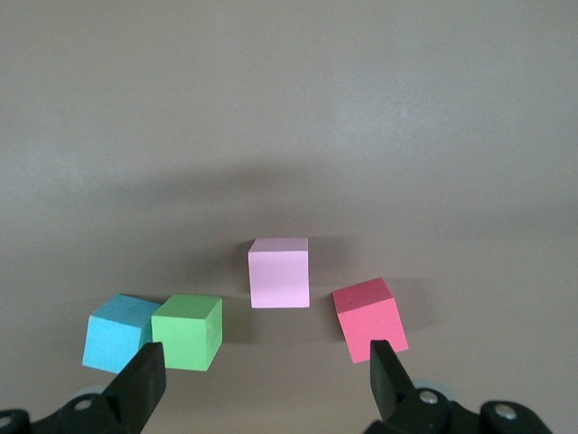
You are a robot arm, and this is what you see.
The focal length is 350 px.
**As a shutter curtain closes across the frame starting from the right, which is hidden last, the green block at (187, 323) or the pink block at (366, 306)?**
the green block

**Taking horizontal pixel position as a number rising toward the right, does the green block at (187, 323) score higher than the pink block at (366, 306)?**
no

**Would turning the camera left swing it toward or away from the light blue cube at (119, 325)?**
toward

